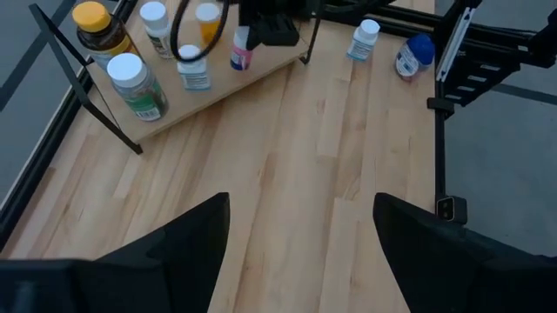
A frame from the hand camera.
<question>Scanning sideways across the image, starting from which edge, left or right, would the cap at (126, 69) turn up sooner?</question>
<answer>left</answer>
<question>If the gripper closed right now aiming at the cap at (126, 69), on which side of the gripper, from the camera's view, would the cap at (126, 69) be left behind, left or right?</question>
<answer>left</answer>
